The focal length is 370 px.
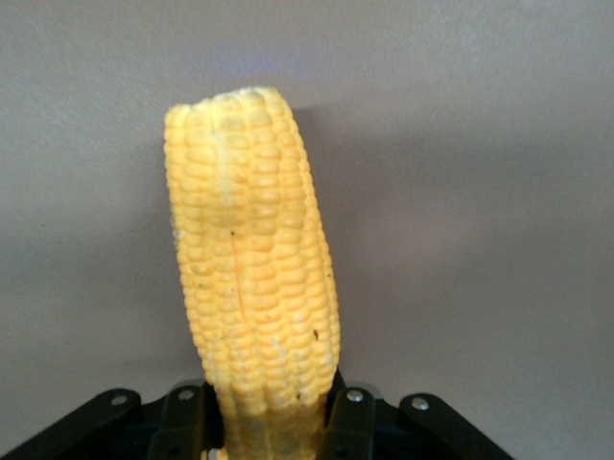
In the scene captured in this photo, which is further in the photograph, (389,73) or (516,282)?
(516,282)

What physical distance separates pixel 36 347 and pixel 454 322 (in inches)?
7.20

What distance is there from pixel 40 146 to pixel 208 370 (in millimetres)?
104

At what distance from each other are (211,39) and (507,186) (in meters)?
0.13

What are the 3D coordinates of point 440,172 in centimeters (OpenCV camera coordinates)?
(5.3, -2.4, 15.1)

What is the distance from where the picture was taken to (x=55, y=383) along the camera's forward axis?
0.16 m

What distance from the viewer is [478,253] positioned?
0.16 meters

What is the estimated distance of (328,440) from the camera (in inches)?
3.56

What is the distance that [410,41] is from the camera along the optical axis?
138 millimetres

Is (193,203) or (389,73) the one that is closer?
(193,203)

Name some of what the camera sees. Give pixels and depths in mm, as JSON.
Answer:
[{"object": "corn", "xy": [251, 269], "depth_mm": 109}]

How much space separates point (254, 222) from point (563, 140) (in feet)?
0.43

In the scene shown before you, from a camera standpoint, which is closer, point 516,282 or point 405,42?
point 405,42

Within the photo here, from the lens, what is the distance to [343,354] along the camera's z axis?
16.8 cm

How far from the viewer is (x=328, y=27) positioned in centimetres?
13.5

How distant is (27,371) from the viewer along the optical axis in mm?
160

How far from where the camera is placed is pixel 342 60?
0.451ft

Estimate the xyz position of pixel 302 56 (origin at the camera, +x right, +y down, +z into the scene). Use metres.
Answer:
(-0.002, -0.065, 0.136)
